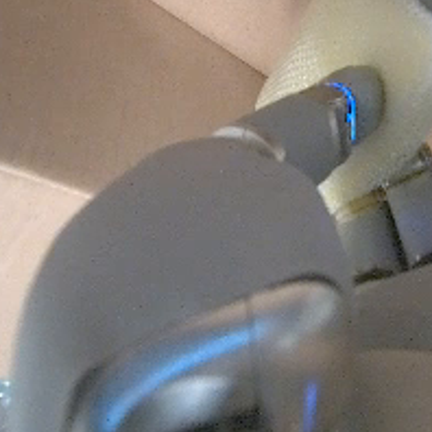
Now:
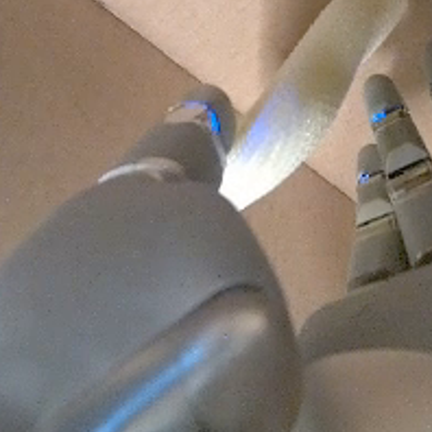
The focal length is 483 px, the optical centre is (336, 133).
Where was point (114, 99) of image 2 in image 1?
[83, 14]
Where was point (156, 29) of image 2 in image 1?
out of view
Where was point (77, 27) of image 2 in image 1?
out of view
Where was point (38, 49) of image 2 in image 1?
out of view
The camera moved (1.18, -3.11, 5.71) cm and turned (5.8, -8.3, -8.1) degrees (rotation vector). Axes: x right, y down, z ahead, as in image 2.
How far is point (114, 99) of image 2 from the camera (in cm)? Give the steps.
Same point in image 1: (83, 14)
Lens distortion: small, but non-square pixels can throw off triangulation
Depth by eye ≈ 21.0 cm
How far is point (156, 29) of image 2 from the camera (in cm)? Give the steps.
Same point in image 1: out of view, so can't triangulate
Depth by eye ≈ 23.1 cm
